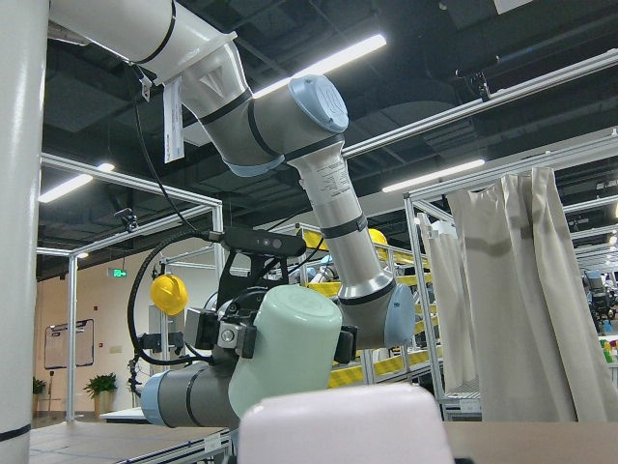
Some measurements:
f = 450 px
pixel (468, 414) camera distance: 1.825 meters
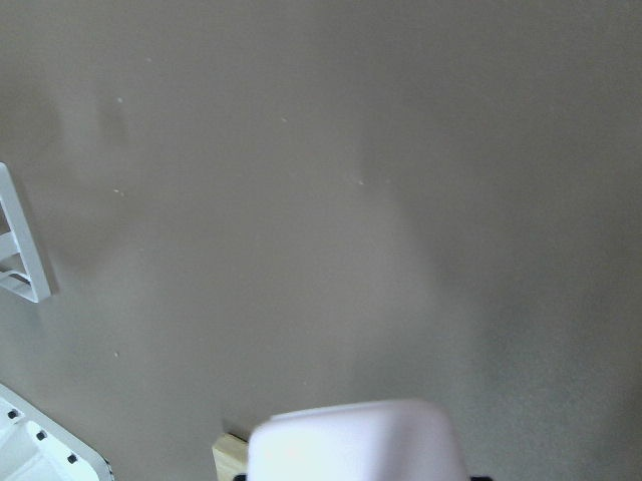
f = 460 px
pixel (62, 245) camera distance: 0.456 meters
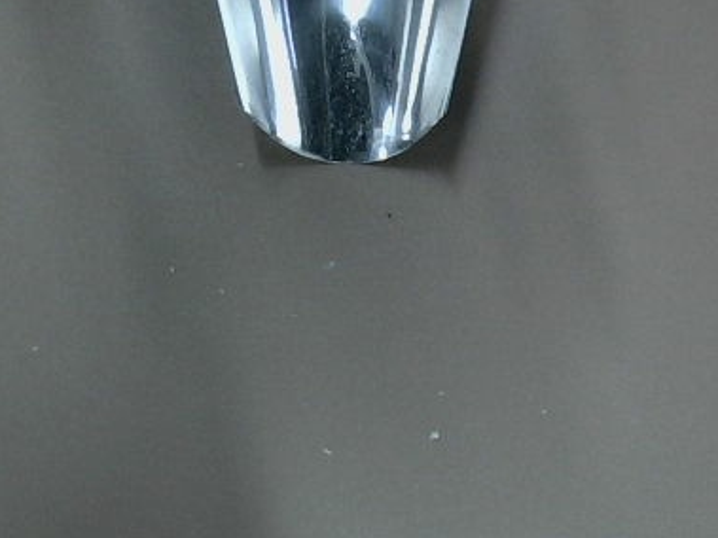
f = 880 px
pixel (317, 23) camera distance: 0.299 meters
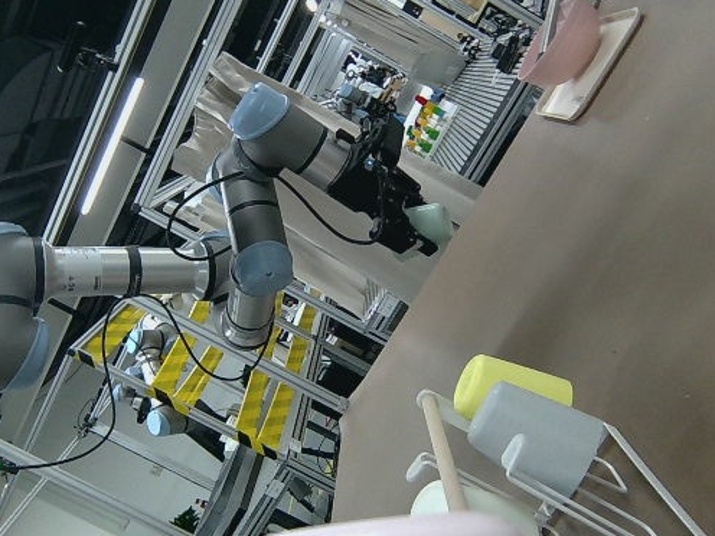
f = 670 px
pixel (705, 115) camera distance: 0.796 meters
